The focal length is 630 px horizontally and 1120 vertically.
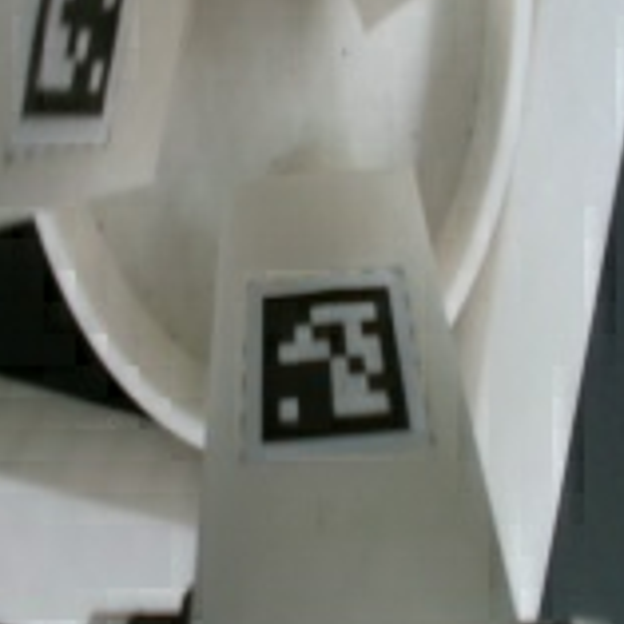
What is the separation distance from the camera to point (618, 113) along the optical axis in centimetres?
12.2

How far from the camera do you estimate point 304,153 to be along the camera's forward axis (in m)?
0.146

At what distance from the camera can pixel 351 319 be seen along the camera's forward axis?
0.301 feet

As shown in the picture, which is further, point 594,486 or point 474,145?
point 594,486

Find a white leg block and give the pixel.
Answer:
[339, 486]

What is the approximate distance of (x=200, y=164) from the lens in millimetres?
145

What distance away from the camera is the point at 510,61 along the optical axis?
121 millimetres

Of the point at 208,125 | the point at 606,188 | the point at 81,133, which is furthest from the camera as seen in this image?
the point at 208,125

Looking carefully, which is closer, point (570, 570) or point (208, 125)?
point (208, 125)

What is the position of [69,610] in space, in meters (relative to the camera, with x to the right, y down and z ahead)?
(-0.053, 0.037, 0.138)

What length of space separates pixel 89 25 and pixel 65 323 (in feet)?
0.256

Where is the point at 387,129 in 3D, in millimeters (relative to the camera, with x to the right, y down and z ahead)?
(17, -23, 144)

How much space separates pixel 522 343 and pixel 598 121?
0.092ft

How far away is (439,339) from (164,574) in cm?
7.6

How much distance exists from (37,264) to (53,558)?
0.143 feet

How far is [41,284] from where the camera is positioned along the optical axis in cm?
15.7

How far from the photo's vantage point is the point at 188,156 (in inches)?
5.70

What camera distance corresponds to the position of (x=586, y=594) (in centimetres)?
17.2
